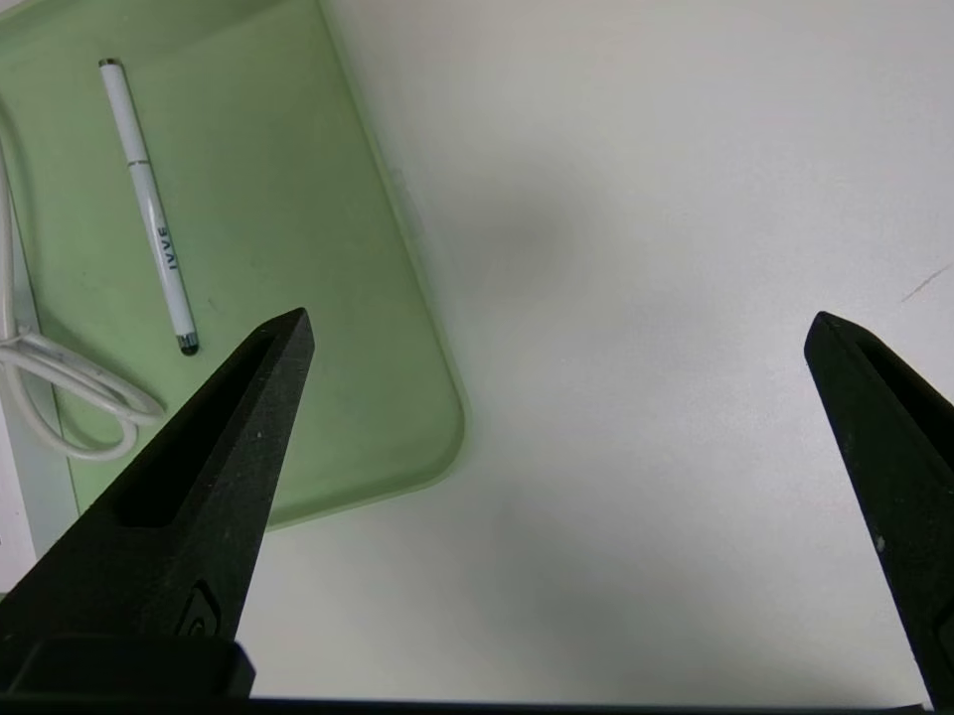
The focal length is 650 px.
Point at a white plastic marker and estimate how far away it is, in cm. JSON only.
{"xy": [109, 66], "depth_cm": 29.2}
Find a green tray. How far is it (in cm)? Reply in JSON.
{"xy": [259, 142], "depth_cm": 29.5}
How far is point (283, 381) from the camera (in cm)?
10.1
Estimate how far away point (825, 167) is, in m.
0.26
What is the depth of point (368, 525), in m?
0.32
